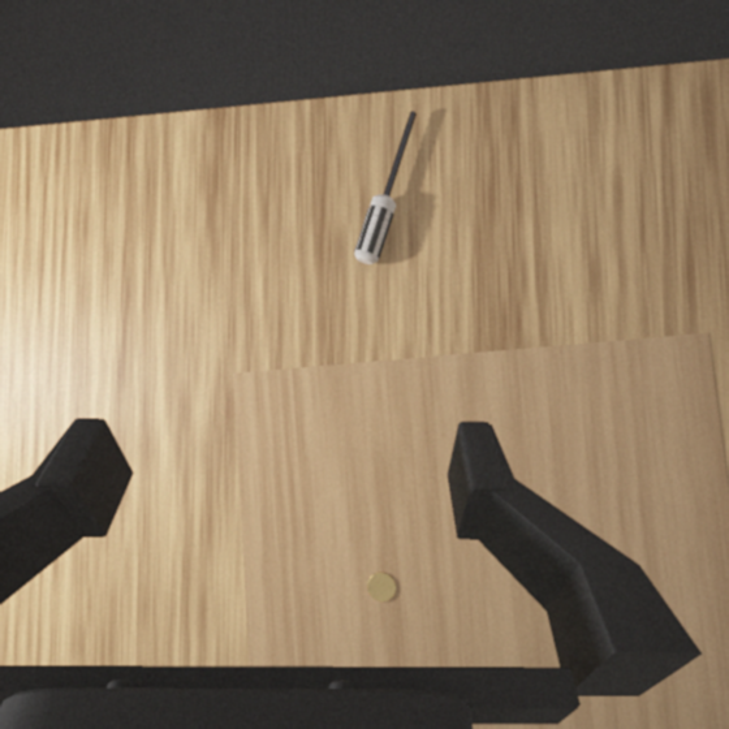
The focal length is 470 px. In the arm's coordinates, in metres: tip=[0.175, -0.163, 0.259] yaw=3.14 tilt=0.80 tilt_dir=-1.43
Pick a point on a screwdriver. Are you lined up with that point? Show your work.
Screwdriver: pixel (382, 208)
Going straight down, the gripper lands at: (378, 413)
Error right in the image ≈ 0.004 m
Error up in the image ≈ 0.144 m
Image right, in the arm's axes = (cos(yaw), sin(yaw)) = (cos(3.14), sin(3.14)) = (-1.000, 0.002)
Image up, in the arm's axes = (-sin(yaw), cos(yaw)) = (-0.002, -1.000)
Move = error right × image right + error up × image up = 0.004 × (-1.000, 0.002) + 0.144 × (-0.002, -1.000) = (-0.004, -0.144) m
Goal = tip + move = (0.175, -0.163) + (-0.004, -0.144) = (0.171, -0.307) m
Length of the move = √((-0.004)² + (-0.144)²) = 0.144 m
Lined up (within 0.02 m)? 0.144 ≥ 0.02, so no
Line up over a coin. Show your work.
Coin: pixel (382, 586)
Going straight down, the gripper lands at: (378, 413)
Error right in the image ≈ 0.003 m
Error up in the image ≈ -0.122 m
Image right, in the arm's axes = (cos(yaw), sin(yaw)) = (cos(3.14), sin(3.14)) = (-1.000, 0.002)
Image up, in the arm's axes = (-sin(yaw), cos(yaw)) = (-0.002, -1.000)
Move = error right × image right + error up × image up = 0.003 × (-1.000, 0.002) + (-0.122) × (-0.002, -1.000) = (-0.003, 0.122) m
Goal = tip + move = (0.175, -0.163) + (-0.003, 0.122) = (0.172, -0.041) m
Length of the move = √((-0.003)² + 0.122²) = 0.122 m
Lined up before moving (within 0.02 m)? 0.122 ≥ 0.02, so no
